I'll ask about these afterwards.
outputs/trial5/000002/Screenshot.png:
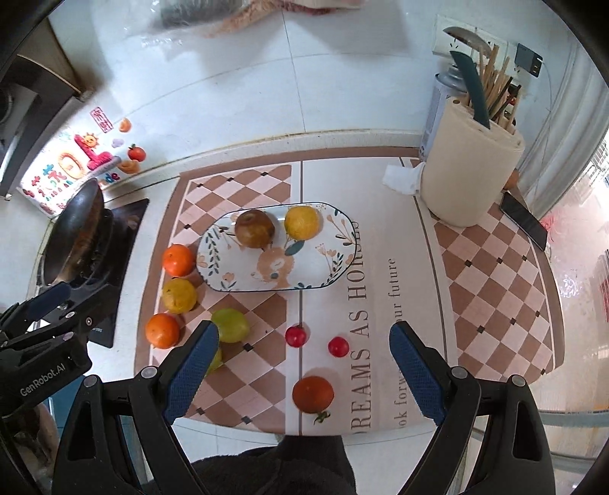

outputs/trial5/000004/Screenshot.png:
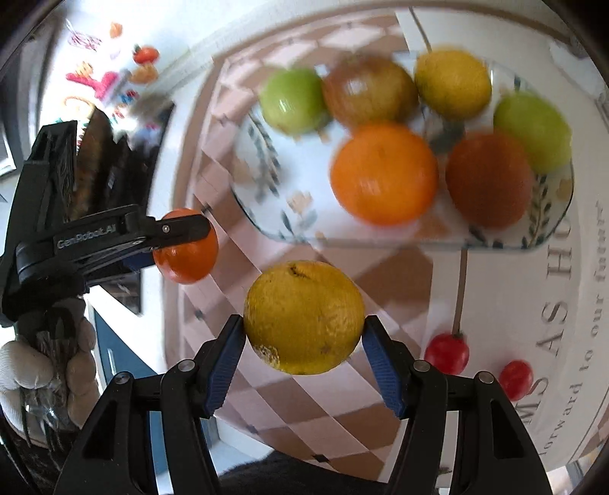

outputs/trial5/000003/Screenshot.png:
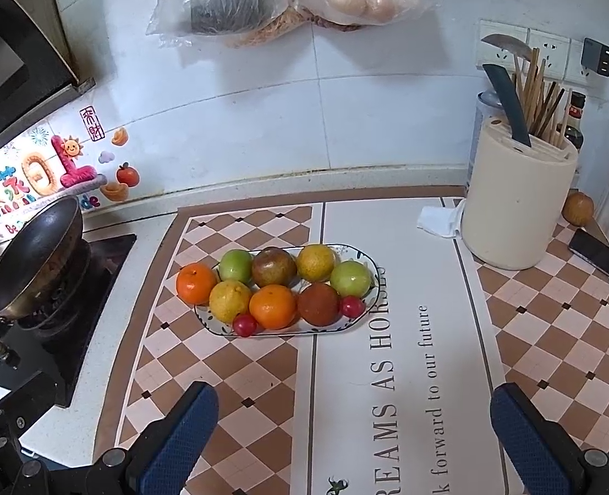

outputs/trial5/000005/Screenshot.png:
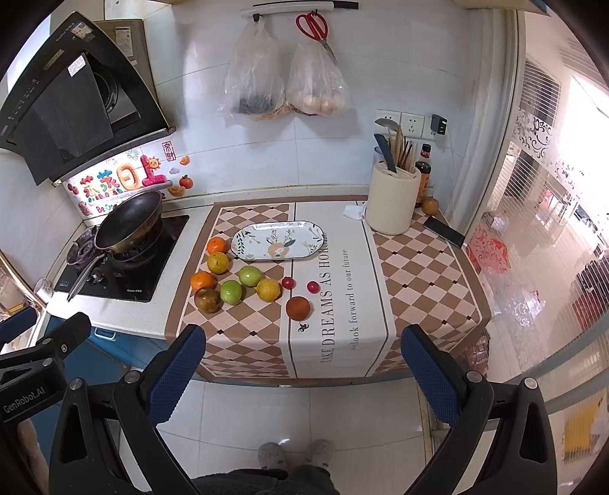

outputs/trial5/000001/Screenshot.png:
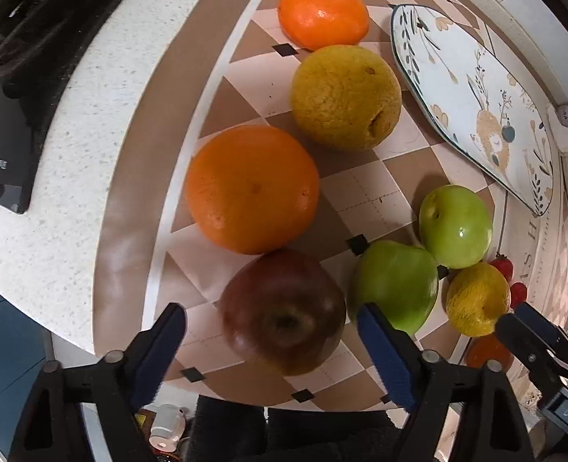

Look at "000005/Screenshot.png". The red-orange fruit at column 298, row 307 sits 51.0 centimeters from the camera.
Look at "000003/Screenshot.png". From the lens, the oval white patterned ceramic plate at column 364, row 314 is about 45.2 centimeters away.
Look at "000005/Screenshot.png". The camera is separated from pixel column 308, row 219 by 77.8 centimeters.
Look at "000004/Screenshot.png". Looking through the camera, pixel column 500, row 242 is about 9.8 centimeters away.
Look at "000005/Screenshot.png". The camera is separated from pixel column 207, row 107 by 59.6 centimeters.
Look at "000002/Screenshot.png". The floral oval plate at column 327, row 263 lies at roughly 37.2 centimeters from the camera.
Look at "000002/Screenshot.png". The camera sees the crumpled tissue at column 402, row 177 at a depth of 43.2 centimeters.
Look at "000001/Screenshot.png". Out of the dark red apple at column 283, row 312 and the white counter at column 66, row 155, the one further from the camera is the white counter.
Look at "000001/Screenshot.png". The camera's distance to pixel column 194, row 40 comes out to 13.0 centimeters.
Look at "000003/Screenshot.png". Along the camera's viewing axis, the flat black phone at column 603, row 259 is 42.3 centimeters out.
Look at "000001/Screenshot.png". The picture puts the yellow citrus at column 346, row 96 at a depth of 9.2 centimeters.
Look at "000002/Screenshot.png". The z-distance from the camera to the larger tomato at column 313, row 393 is 25.3 centimeters.
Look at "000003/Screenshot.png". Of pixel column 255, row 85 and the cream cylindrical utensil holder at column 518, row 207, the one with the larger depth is pixel column 255, row 85.
